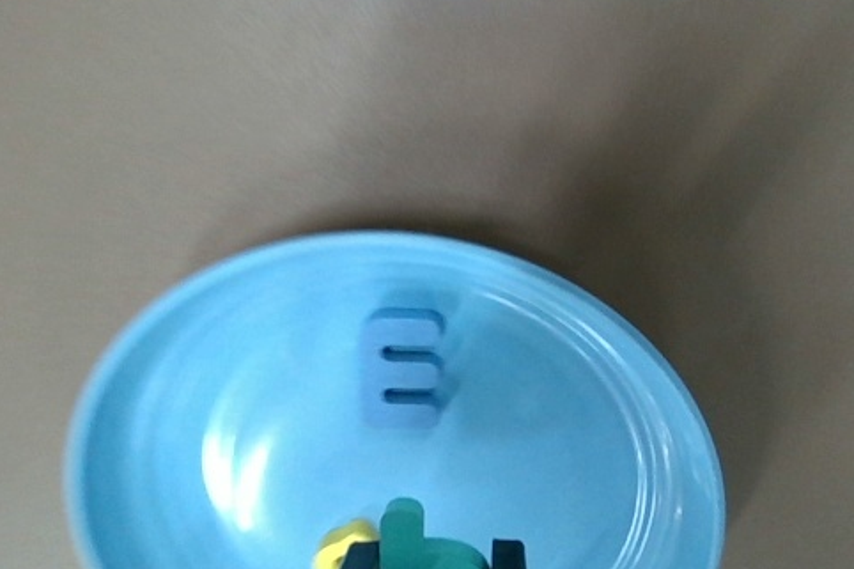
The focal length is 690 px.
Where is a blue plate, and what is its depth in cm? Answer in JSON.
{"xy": [225, 447], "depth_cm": 22.3}
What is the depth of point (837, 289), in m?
0.200
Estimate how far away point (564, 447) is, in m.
0.218
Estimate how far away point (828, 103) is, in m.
0.179
